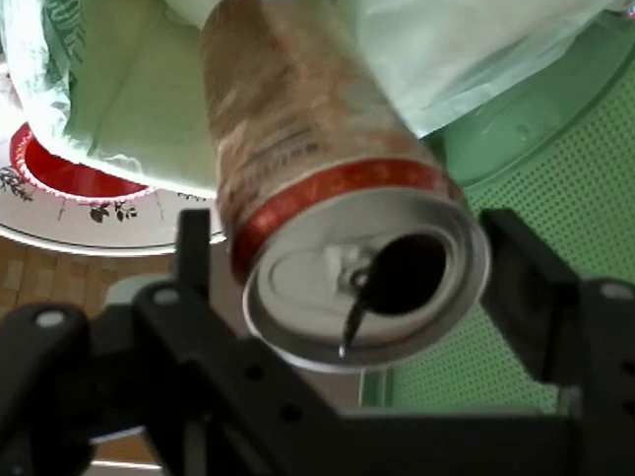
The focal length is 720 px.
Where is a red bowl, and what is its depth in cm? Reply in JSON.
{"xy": [70, 180], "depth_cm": 66.7}
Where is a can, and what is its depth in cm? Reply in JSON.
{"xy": [358, 241], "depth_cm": 15.8}
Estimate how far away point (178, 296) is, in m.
0.12
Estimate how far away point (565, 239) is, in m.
0.29
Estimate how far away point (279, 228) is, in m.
0.15
